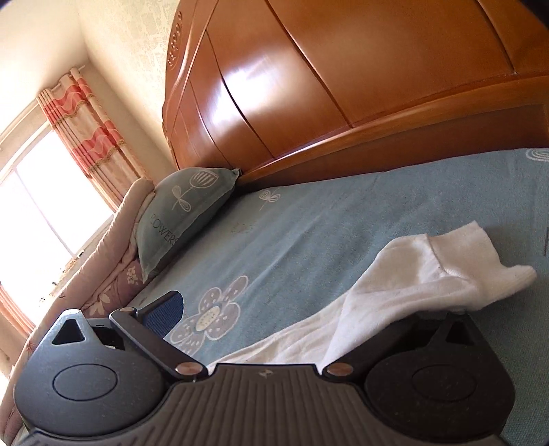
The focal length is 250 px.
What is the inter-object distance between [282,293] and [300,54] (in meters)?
0.326

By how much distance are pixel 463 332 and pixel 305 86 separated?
379 mm

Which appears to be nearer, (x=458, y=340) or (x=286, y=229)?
(x=458, y=340)

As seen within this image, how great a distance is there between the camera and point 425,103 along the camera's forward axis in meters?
0.205

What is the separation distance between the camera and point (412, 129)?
0.792 feet

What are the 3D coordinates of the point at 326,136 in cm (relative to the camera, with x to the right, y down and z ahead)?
(9.8, -15.9, 38.0)

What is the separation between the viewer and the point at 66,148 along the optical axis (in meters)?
1.772

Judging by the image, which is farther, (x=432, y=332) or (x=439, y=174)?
(x=439, y=174)

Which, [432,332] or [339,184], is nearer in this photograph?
[432,332]

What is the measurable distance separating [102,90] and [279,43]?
2.644 metres

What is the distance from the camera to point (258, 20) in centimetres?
30.7

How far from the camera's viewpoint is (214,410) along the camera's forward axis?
45 mm

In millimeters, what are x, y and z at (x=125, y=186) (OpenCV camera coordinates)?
(-1283, -457, 2075)

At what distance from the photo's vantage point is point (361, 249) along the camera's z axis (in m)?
0.227

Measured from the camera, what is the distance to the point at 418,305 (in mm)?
82

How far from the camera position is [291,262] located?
293mm

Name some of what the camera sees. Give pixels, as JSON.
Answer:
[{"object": "cuff", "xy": [480, 261]}, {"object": "sleeve", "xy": [411, 274]}]

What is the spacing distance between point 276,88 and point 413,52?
0.260 metres
